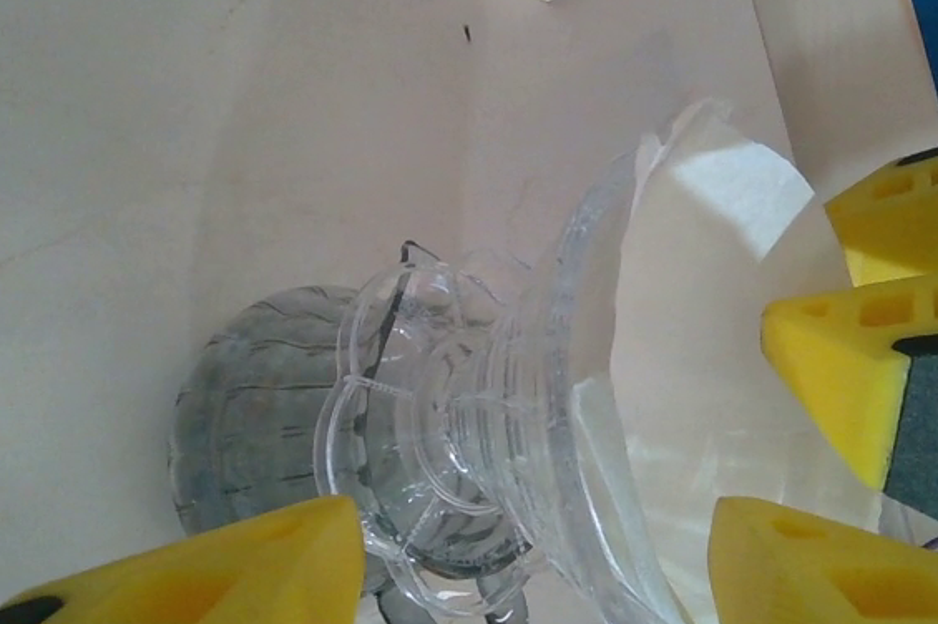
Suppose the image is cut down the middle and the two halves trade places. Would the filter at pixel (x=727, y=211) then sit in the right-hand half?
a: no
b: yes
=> a
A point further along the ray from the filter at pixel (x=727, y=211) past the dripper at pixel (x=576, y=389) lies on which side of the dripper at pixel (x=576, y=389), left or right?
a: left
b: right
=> a
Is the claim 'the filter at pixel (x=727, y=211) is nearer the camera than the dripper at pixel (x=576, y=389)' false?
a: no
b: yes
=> b
